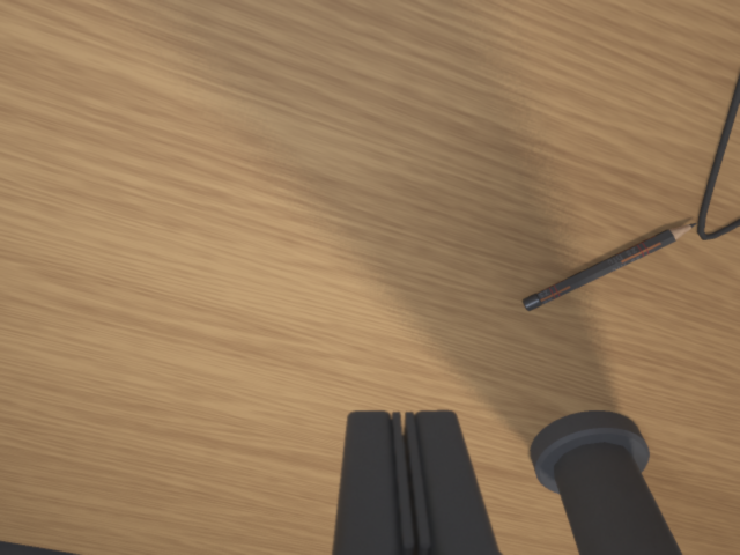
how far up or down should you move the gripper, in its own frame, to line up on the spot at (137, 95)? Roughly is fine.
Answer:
up 30 mm
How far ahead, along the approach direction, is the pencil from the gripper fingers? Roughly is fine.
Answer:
approx. 188 mm
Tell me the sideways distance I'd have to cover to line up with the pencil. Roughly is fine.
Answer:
right 144 mm
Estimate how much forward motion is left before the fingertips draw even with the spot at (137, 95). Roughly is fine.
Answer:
approx. 200 mm
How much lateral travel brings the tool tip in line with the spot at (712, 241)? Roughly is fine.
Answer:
right 209 mm
